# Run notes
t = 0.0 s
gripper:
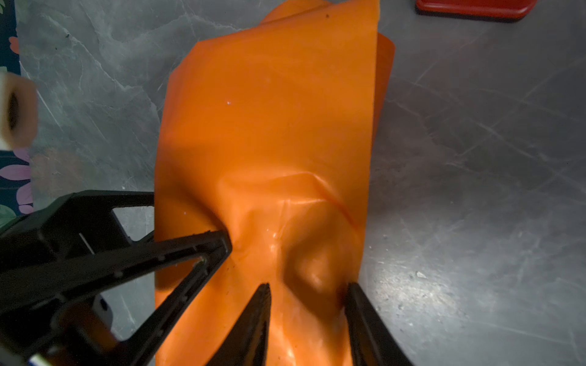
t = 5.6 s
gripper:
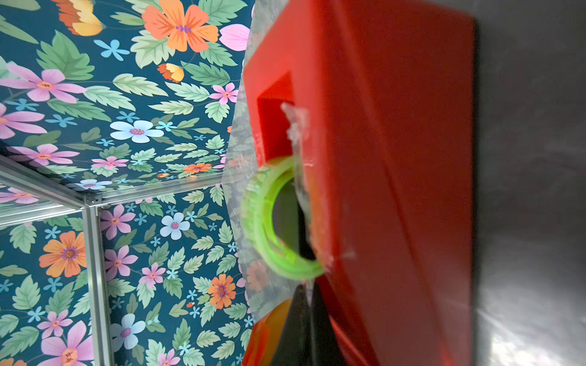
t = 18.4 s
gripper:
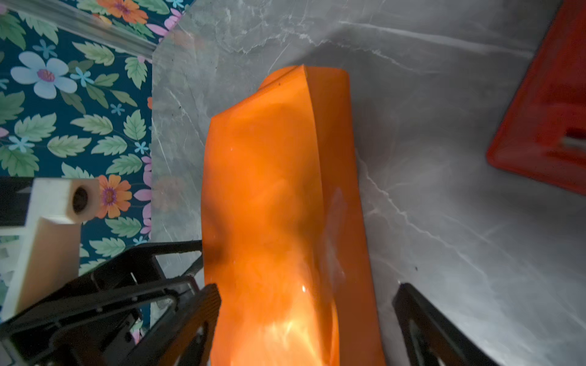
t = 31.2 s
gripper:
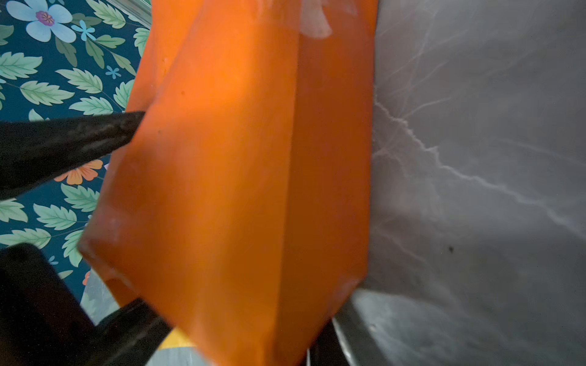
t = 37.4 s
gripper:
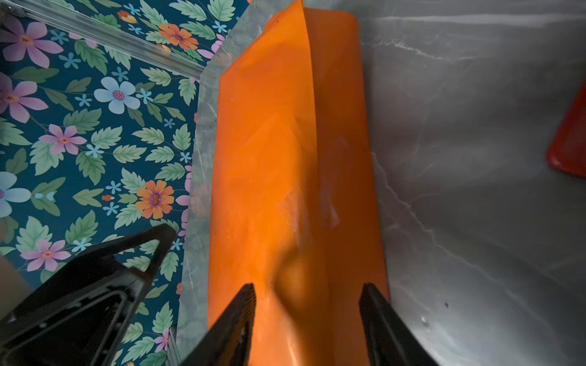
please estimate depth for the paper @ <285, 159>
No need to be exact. Its depth is about 112 mm.
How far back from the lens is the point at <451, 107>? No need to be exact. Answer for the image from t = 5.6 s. Close to 64 mm.
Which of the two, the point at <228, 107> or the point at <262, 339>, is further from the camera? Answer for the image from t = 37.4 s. I'd go with the point at <228, 107>.
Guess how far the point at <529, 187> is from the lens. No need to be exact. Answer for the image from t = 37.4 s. It's 95 mm away.
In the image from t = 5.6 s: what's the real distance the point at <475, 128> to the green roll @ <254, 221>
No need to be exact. Roughly 85 mm.
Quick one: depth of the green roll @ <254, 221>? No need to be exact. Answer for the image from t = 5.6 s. It's roughly 64 mm from the lens.
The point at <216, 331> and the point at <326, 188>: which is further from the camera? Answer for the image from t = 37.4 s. the point at <326, 188>
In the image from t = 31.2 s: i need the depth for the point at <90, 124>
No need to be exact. That's 74 mm.
